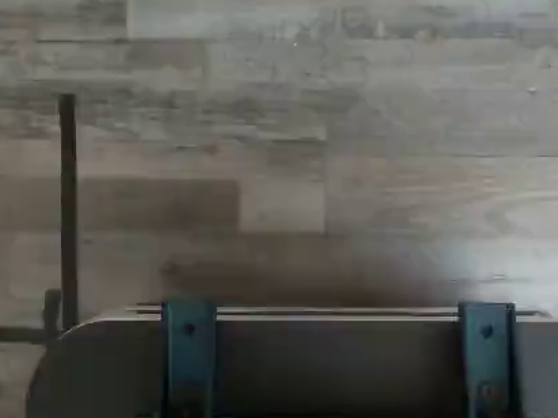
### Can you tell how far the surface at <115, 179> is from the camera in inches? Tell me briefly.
The estimated depth of the surface at <115, 179> from the camera is 39.1 inches.

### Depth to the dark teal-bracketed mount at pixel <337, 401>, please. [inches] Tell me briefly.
The camera is separated from the dark teal-bracketed mount at pixel <337, 401> by 25.9 inches.

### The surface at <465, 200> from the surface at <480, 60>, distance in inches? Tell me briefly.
The surface at <480, 60> lies at a distance from the surface at <465, 200> of about 6.7 inches.

